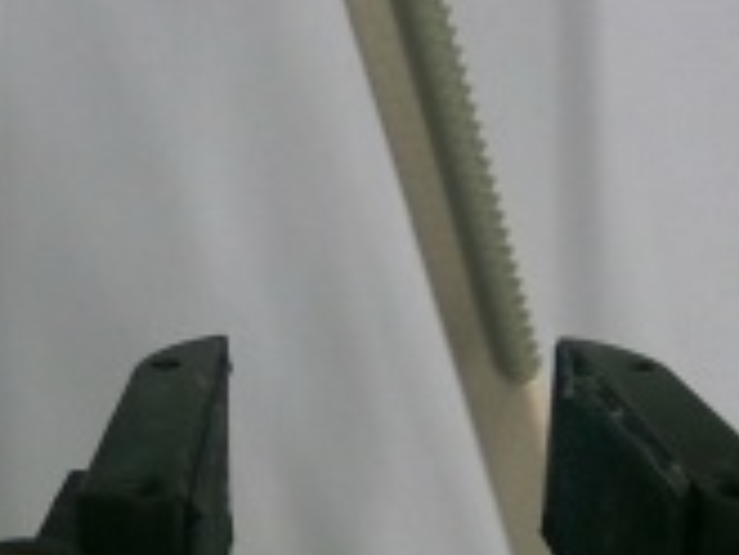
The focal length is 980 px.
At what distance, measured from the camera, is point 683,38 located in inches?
10.08

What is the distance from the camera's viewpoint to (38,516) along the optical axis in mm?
145

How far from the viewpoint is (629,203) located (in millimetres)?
239

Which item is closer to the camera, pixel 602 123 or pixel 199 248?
pixel 199 248

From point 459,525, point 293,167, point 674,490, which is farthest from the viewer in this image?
point 459,525

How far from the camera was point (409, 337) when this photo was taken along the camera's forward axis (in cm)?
19.3

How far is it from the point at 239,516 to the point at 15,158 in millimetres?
70

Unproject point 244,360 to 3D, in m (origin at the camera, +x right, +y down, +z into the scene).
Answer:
(-0.022, 0.015, 0.169)

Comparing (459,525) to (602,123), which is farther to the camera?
(602,123)

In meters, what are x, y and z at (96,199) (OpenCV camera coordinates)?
(-0.044, -0.012, 0.154)

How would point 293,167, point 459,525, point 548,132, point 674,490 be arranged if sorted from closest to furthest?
point 674,490 → point 293,167 → point 459,525 → point 548,132

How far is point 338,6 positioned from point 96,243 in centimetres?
6.7

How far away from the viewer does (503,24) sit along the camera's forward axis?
8.44 inches

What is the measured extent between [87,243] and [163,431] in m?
0.08

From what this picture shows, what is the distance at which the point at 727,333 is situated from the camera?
0.864 feet

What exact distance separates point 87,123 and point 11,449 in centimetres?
5.3

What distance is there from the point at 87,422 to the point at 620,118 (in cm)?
14.8

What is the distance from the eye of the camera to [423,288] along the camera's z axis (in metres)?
0.20

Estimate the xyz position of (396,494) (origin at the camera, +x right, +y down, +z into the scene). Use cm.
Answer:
(0.5, 4.3, 18.9)

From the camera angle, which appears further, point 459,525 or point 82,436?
point 459,525

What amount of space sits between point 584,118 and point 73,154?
124mm

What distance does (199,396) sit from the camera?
8.8 centimetres

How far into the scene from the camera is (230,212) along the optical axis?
0.17 meters
